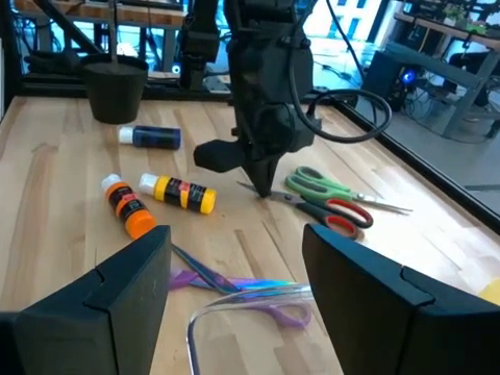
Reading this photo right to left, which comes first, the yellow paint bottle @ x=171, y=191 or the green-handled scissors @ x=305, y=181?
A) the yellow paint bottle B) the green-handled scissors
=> B
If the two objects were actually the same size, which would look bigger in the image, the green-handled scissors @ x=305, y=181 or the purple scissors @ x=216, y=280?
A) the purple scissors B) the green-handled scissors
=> A
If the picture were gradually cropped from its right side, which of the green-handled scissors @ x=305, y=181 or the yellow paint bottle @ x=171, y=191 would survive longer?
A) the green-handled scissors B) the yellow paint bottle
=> B
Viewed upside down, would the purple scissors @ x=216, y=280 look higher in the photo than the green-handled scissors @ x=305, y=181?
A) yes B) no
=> A
